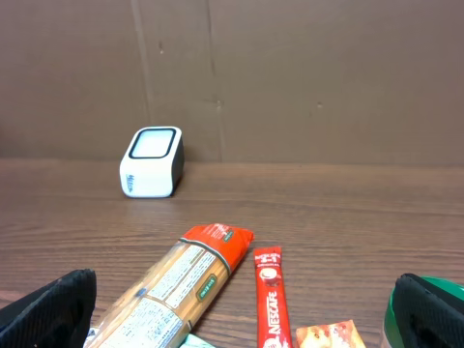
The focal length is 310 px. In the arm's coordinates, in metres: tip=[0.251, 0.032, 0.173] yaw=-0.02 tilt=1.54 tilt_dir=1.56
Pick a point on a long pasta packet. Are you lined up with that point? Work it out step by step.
Long pasta packet: at (149, 319)
Spot straight below the gripper: below the picture
Error right in the picture ≈ -0.089 m
Error up in the picture ≈ 0.111 m
Picture right, in the arm's axes = (cos(yaw), sin(yaw)) = (cos(-0.02), sin(-0.02)) = (1.000, -0.020)
Picture up, in the arm's axes = (-sin(yaw), cos(yaw)) = (0.020, 1.000)
Move = error right × picture right + error up × picture up = -0.089 × (1.000, -0.020) + 0.111 × (0.020, 1.000) = (-0.087, 0.113) m
Target = tip + move = (0.251, 0.032) + (-0.087, 0.113) = (0.164, 0.145) m
Distance to move = √((-0.087)² + 0.113²) = 0.143 m
Lined up (within 0.02 m)? 0.143 ≥ 0.02, so no
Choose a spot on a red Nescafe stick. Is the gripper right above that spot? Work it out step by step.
Red Nescafe stick: at (274, 325)
Spot straight below the gripper: below the picture
Error right in the picture ≈ 0.016 m
Error up in the picture ≈ 0.124 m
Picture right, in the arm's axes = (cos(yaw), sin(yaw)) = (cos(-0.02), sin(-0.02)) = (1.000, -0.020)
Picture up, in the arm's axes = (-sin(yaw), cos(yaw)) = (0.020, 1.000)
Move = error right × picture right + error up × picture up = 0.016 × (1.000, -0.020) + 0.124 × (0.020, 1.000) = (0.018, 0.124) m
Target = tip + move = (0.251, 0.032) + (0.018, 0.124) = (0.269, 0.156) m
Distance to move = √(0.018² + 0.124²) = 0.125 m
Lined up (within 0.02 m)? 0.125 ≥ 0.02, so no
